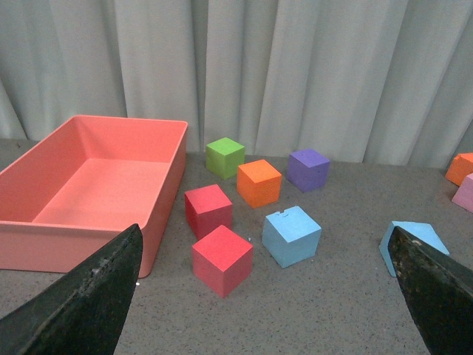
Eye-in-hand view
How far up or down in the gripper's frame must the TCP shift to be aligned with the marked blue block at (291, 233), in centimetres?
down by 20.4 centimetres
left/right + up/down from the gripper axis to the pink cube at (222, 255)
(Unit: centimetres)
left by 2.5 centimetres / down by 20.1 centimetres
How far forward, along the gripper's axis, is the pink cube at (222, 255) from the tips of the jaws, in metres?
0.203 metres
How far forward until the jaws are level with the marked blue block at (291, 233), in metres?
0.250 metres
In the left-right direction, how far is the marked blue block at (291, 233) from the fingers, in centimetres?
right by 7.1 centimetres
